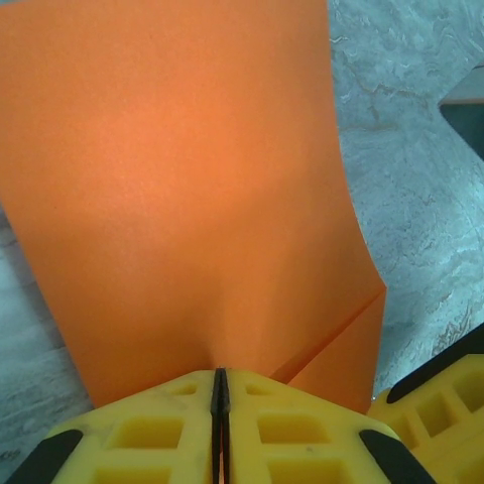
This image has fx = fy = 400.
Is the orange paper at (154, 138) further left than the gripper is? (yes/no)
Yes

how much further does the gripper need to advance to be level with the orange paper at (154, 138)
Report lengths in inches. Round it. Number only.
1

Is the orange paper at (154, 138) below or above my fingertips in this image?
Above

